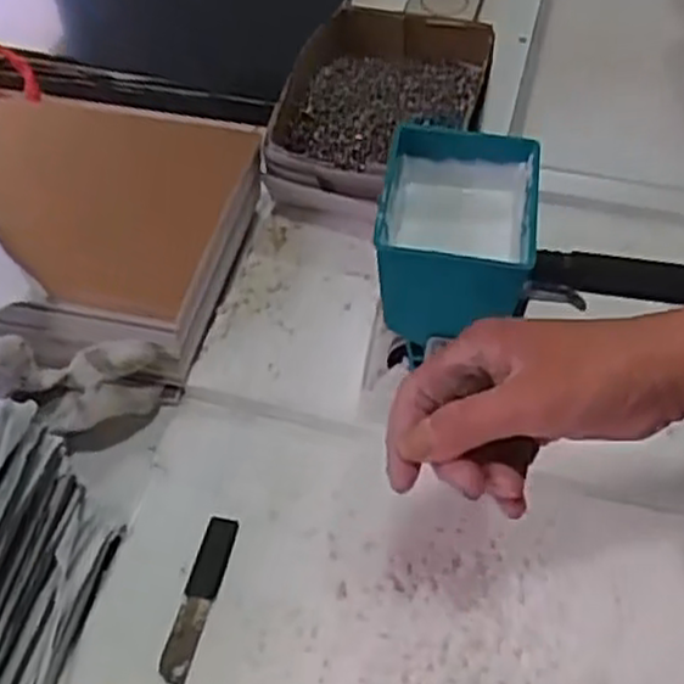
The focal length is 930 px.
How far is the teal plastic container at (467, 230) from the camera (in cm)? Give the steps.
Opposite edges: (415, 124), (415, 364)
Real span ≈ 14.9 cm
Span in pixels = 364 - 124 = 240 px
Depth = focal length * real span / span in pixels = 930 * 14.9 / 240 = 57.7 cm
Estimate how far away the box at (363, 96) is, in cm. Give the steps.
Opposite edges: (274, 106), (481, 106)
Real span ≈ 18.6 cm
Span in pixels = 481 - 274 = 207 px
Depth = focal length * real span / span in pixels = 930 * 18.6 / 207 = 83.6 cm
